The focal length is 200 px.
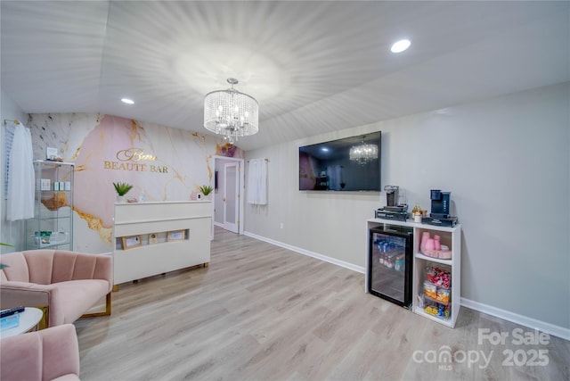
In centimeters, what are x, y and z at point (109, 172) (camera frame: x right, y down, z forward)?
(-316, -32, 369)

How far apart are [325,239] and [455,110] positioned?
2679 mm

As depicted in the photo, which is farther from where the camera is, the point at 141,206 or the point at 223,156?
the point at 223,156

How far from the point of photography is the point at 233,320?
2.10 metres

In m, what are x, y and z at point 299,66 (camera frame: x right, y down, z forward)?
(0.15, -1.25, 2.07)

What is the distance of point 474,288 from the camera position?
236 centimetres

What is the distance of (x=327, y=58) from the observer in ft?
6.32

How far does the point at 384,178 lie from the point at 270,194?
2699 millimetres

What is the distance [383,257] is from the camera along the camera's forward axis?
2676 mm

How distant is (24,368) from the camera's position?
928mm

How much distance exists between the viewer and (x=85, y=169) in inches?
137

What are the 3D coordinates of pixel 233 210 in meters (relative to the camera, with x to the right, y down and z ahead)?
(-1.55, 0.59, 6.17)

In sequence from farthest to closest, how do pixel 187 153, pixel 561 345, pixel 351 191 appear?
pixel 187 153 > pixel 351 191 > pixel 561 345

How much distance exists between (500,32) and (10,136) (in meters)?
5.00

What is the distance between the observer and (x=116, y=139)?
3.74 metres

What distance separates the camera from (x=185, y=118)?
12.2 feet

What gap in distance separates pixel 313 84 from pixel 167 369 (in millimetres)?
3006

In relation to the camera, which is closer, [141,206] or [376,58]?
[376,58]

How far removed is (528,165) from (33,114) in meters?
6.41

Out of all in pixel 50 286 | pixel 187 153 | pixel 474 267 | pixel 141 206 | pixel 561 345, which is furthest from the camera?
pixel 187 153

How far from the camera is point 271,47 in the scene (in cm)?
180

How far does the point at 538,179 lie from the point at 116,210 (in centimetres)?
477

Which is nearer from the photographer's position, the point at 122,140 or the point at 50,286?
the point at 50,286
